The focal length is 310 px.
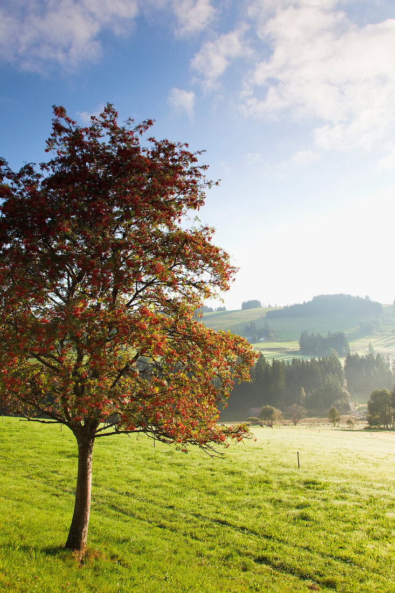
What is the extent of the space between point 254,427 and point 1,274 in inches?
2925

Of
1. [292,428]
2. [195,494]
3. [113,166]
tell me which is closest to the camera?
[113,166]

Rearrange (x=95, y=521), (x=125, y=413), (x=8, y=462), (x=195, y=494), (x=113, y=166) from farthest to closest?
(x=8, y=462)
(x=195, y=494)
(x=95, y=521)
(x=113, y=166)
(x=125, y=413)

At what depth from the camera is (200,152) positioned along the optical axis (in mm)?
11250

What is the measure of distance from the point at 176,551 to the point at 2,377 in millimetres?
10116

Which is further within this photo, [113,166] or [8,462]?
[8,462]

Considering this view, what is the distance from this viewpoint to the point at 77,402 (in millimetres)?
8172

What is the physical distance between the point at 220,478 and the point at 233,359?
1566 centimetres

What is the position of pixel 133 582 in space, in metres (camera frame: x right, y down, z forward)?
(-1.98, 8.83, 9.65)

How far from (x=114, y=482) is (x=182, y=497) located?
5.04 metres

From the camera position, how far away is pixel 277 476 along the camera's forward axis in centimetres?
2277

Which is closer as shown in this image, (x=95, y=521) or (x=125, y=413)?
(x=125, y=413)

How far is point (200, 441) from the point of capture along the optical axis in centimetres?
1041

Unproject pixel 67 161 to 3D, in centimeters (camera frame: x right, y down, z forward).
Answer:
(-423, -438, 1014)

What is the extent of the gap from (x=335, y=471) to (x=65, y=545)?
20.7 m

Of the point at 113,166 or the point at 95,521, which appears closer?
the point at 113,166

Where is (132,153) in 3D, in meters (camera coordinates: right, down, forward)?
(-2.14, -4.68, 10.25)

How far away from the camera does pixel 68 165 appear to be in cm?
1032

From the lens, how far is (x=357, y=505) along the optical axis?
1738cm

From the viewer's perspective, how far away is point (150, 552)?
12.2 m

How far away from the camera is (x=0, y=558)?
9008 millimetres

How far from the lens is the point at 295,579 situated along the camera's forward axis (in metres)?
11.0

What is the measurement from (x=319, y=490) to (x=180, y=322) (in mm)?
16901
